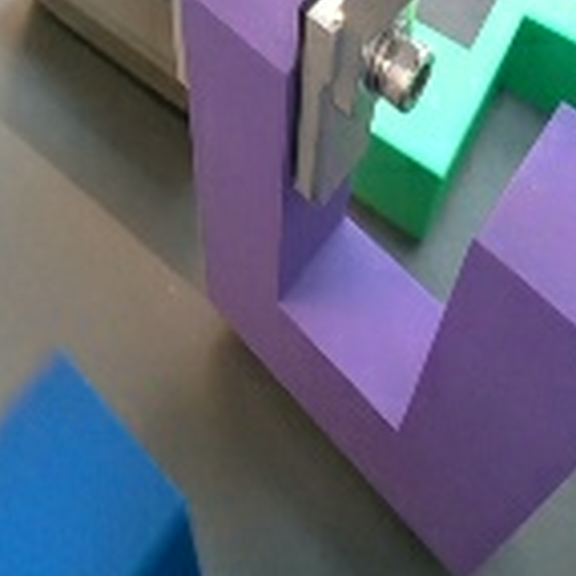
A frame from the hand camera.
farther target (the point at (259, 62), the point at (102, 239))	The point at (102, 239).
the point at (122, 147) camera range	24.6 cm.
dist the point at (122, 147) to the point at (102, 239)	3.4 cm.
